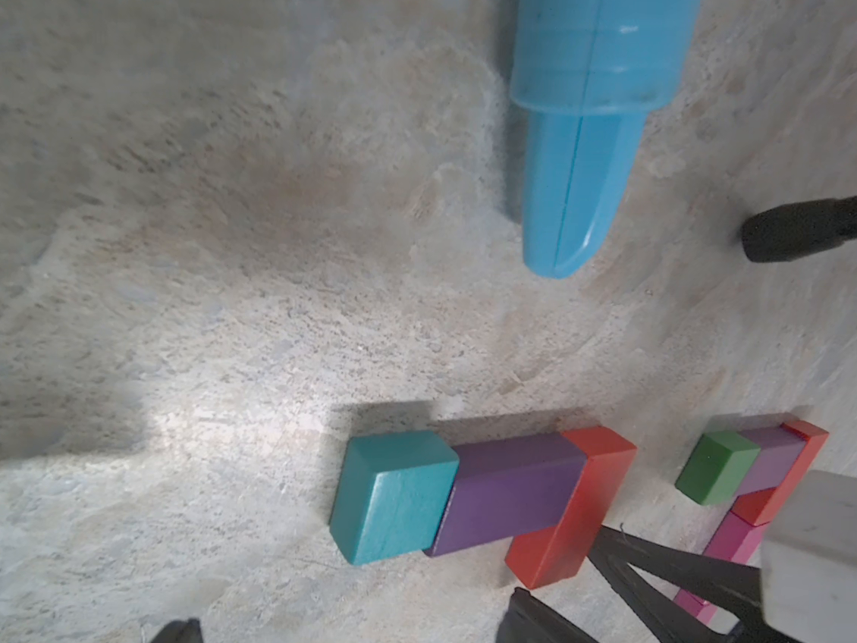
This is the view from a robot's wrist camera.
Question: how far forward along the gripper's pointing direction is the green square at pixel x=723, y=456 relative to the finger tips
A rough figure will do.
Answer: About 13 centimeters.

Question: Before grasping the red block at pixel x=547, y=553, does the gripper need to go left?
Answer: no

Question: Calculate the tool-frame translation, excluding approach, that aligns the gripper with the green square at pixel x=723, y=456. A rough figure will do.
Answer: The gripper should go 17 centimeters right and 6 centimeters down.

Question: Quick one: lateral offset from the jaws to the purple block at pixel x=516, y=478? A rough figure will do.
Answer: 5 centimeters right or so.

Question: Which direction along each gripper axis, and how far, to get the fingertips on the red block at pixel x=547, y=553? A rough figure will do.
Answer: Measured from the fingertips in the tool frame, the red block at pixel x=547, y=553 lies 7 centimeters right, 6 centimeters down and 8 centimeters forward.

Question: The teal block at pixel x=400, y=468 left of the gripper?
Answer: no

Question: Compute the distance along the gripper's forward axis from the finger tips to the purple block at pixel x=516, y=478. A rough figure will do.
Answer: I'd say 6 centimeters.

